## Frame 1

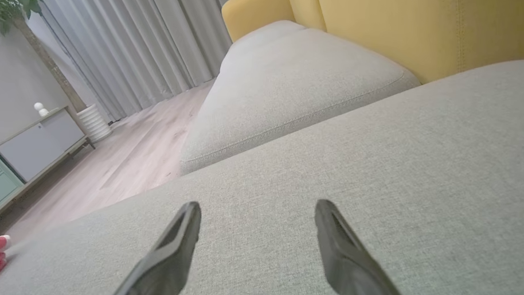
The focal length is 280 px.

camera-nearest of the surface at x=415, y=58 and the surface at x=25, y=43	The surface at x=415, y=58.
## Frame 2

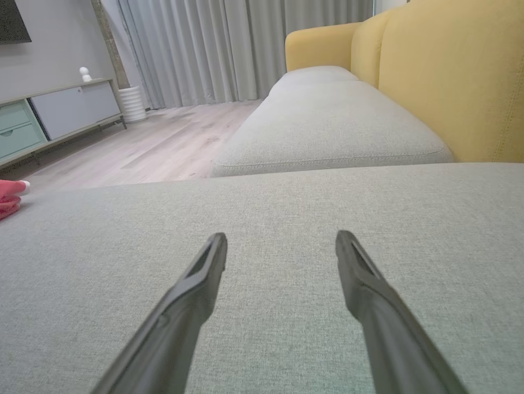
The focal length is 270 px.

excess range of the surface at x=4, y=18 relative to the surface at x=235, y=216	1.8 m.
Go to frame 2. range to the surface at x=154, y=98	4.0 m.
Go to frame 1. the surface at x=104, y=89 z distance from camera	3.8 m.
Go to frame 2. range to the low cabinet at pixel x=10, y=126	1.9 m.
